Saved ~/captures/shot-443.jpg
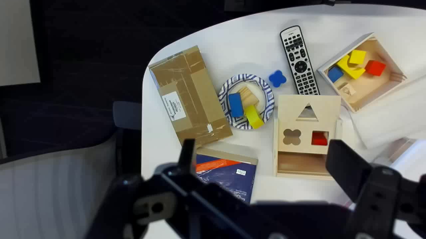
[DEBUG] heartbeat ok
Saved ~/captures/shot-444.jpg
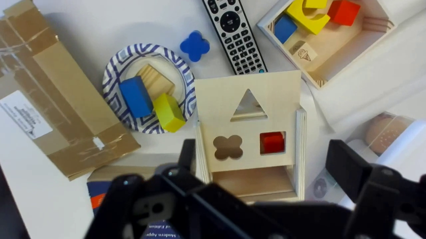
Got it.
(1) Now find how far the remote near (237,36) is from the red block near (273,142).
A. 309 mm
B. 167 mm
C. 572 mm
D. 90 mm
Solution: B.
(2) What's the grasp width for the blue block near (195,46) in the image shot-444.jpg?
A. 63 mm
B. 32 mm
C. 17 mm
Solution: B.
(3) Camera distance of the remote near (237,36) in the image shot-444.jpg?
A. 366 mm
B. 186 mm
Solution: A.
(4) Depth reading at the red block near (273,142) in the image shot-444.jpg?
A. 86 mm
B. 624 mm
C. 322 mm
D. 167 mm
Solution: C.
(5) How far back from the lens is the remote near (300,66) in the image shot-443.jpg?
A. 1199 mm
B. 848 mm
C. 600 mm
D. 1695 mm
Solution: C.
